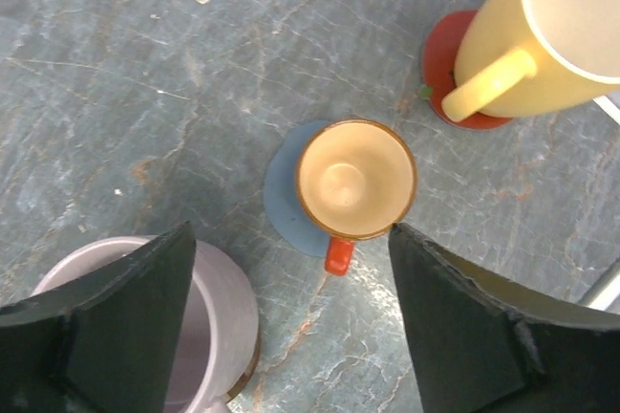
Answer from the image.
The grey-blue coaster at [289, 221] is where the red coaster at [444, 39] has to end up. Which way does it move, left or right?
left
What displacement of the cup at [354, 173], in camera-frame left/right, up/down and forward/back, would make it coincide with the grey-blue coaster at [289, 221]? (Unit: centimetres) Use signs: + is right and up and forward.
(-4.2, -3.1, 0.3)
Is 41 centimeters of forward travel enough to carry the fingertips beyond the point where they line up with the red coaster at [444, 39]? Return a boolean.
True
